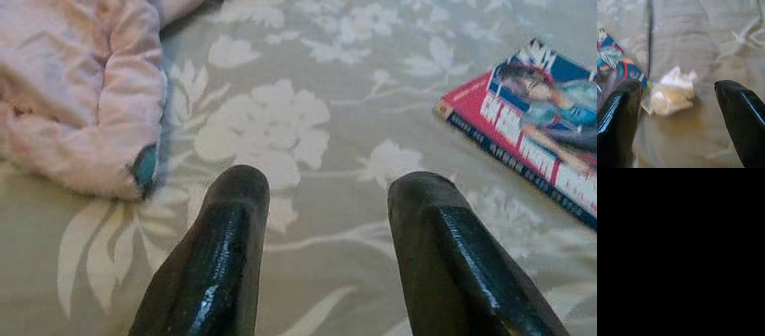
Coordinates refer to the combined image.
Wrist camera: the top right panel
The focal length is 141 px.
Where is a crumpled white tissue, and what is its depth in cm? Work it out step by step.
Position in the image: (672, 91)
Opposite edges: (656, 113), (695, 73)
Apparent size = √((695 − 656)² + (113 − 73)²) = 56 px
Physical size ≈ 8.5 cm
Distance = focal length × physical size / apparent size = 141 × 8.5 / 56 = 21.4 cm
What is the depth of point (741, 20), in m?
0.33
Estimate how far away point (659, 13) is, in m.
0.36
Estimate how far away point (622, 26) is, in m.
0.34
